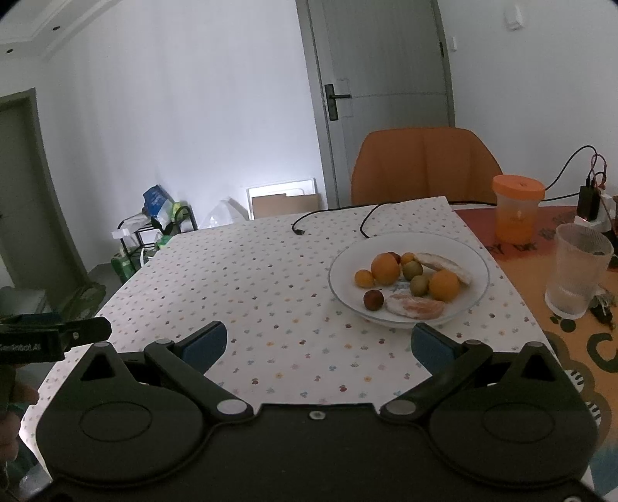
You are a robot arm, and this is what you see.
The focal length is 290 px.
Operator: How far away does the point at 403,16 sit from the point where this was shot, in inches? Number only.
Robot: 48.3
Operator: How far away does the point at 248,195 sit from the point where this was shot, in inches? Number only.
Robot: 72.8
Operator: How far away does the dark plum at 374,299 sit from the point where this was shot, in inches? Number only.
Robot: 12.9
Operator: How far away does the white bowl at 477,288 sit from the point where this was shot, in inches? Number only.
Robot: 11.7
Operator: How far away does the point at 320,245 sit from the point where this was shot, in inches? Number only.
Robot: 20.2
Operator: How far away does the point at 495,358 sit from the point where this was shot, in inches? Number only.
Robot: 3.0
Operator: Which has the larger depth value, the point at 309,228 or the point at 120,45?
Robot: point at 120,45
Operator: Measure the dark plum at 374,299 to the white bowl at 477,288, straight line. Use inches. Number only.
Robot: 4.9
